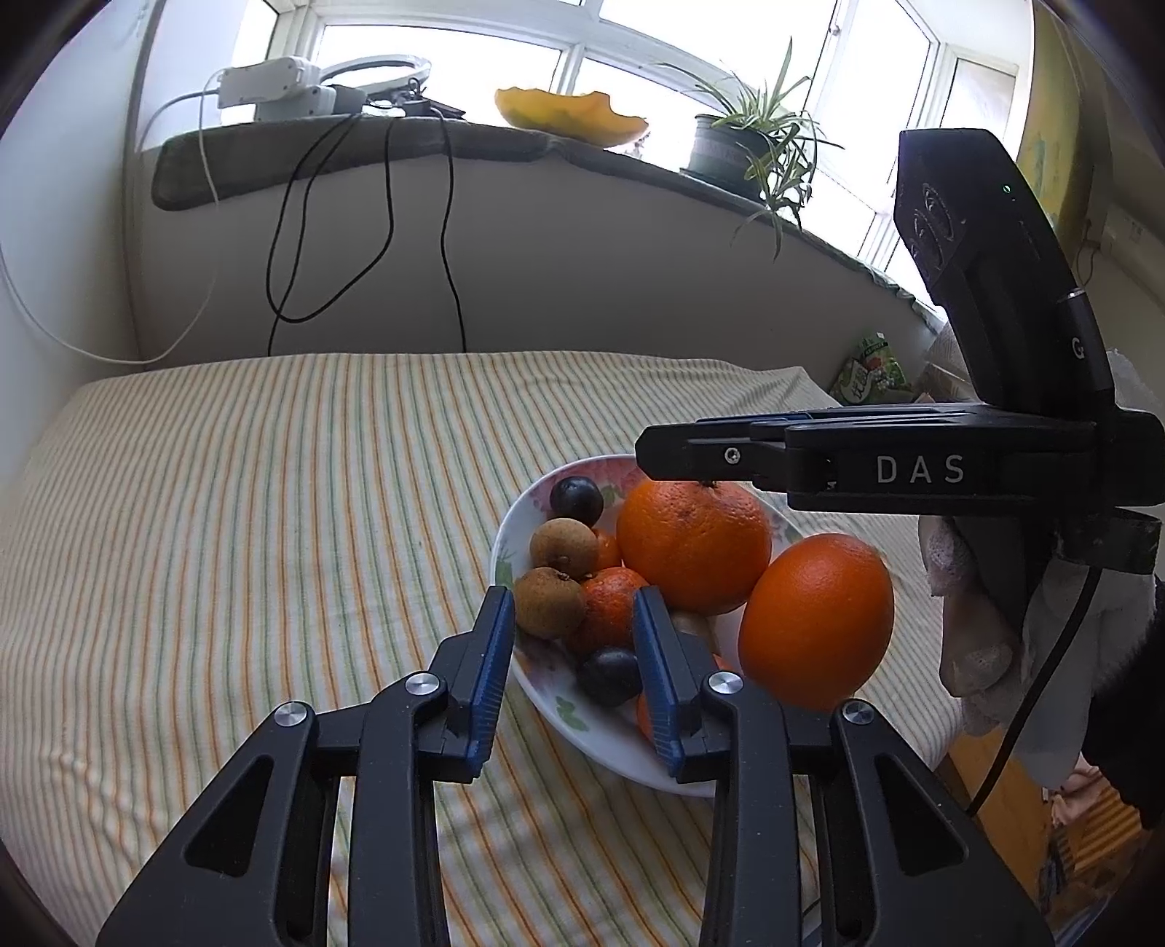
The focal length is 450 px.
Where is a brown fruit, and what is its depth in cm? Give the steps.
Location: (547, 599)
Opposite edges: (549, 567), (549, 639)
Size in pixels = 639 - 567 = 72 px
Physical size ~ 2.5 cm
Depth = focal length * physical size / size in pixels = 450 * 2.5 / 72 = 15.6 cm
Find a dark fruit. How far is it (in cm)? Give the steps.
Location: (576, 497)
Opposite edges: (552, 489), (603, 507)
Size in pixels = sqrt((603 - 552)**2 + (507 - 489)**2) = 54 px
Physical size ~ 2.4 cm
Depth = focal length * physical size / size in pixels = 450 * 2.4 / 54 = 20.0 cm
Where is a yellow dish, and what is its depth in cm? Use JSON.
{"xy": [588, 119], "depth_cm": 35.0}
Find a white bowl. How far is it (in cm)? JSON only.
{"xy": [604, 734], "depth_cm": 13.0}
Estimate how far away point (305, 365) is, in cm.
27.9
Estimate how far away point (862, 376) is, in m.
0.740
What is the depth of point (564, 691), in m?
0.141
